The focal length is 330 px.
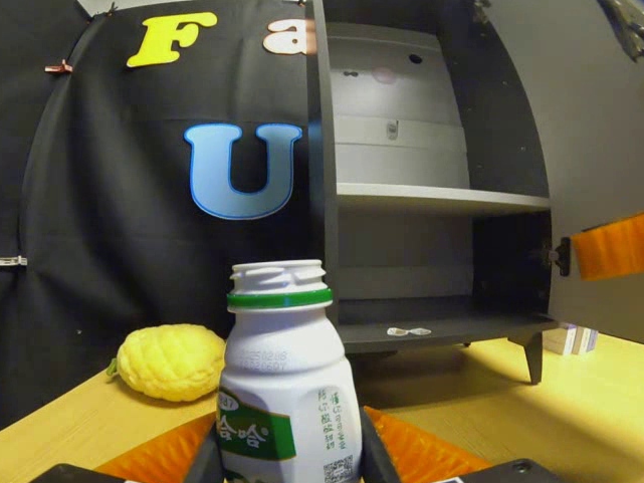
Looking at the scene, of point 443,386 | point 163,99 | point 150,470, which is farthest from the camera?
point 163,99

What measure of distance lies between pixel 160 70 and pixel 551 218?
111.4cm

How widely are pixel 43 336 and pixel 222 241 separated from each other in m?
0.70

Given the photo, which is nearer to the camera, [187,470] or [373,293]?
[187,470]

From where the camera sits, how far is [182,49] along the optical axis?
819 mm

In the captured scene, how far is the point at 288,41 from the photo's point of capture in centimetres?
91.8

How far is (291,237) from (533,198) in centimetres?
60.3

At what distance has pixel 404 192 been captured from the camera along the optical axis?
0.40m

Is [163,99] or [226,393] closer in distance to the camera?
[226,393]

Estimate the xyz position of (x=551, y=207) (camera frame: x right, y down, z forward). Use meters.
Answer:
(0.371, -0.068, 0.421)

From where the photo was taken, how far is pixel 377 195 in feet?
1.30

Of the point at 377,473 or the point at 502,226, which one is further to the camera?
the point at 502,226

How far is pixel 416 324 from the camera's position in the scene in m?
0.47

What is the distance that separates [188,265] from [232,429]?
773mm

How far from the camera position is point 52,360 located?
0.68 m

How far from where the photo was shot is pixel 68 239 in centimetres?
72.9

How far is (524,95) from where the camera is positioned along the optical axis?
0.44 m

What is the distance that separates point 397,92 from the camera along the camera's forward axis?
0.71 metres

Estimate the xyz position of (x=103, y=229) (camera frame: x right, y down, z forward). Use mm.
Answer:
(-612, -48, 757)

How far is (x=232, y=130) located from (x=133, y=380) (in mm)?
750

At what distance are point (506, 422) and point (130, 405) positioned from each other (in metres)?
0.58

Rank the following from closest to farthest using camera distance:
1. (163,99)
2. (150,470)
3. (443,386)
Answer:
1. (150,470)
2. (443,386)
3. (163,99)

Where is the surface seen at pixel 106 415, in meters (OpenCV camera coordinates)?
(-0.316, 0.293, 0.332)
